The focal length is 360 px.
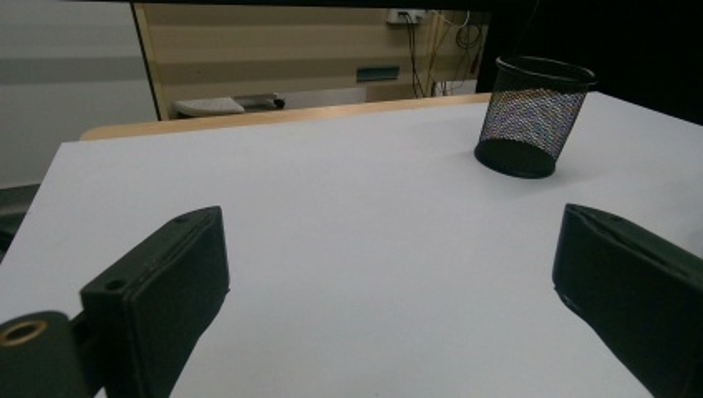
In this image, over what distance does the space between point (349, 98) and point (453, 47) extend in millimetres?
538

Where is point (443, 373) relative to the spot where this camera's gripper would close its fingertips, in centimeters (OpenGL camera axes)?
(3.5, -7.8, -6.1)

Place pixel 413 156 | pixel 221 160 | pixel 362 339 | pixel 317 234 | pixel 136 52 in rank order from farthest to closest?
pixel 136 52
pixel 413 156
pixel 221 160
pixel 317 234
pixel 362 339

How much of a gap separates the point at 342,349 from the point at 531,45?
1505mm

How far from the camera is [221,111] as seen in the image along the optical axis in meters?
1.817

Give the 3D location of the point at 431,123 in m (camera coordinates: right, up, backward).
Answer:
(0.102, 0.096, -0.460)

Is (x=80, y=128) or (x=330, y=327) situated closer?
(x=330, y=327)

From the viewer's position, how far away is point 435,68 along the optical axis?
1.693 m

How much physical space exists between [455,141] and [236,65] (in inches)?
45.52

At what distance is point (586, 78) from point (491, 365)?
0.934ft

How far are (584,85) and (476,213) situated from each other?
14.7 cm

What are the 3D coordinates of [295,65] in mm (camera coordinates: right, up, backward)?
(-223, 532, -1432)

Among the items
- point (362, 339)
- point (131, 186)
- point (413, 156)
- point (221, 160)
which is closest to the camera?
point (362, 339)

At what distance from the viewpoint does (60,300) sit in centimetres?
19.6

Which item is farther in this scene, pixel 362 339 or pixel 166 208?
pixel 166 208

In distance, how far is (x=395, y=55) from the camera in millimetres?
1580

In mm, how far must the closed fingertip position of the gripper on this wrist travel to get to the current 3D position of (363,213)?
172

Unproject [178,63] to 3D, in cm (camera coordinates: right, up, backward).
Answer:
(-61.0, 47.5, -125.6)

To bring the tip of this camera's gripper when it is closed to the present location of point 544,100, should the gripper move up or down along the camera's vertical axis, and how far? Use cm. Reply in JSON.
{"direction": "up", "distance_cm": 9.4}

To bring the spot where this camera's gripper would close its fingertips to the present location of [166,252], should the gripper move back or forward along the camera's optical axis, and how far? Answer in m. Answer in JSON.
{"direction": "back", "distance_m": 0.044}

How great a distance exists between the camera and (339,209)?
0.287m

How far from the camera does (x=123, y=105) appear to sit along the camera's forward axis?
1.218 m

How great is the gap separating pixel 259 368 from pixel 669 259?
16.3cm

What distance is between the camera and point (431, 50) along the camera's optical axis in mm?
1628

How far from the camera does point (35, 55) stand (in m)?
1.054

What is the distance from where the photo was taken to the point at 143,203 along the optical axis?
0.910 ft

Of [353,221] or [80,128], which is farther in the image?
[80,128]
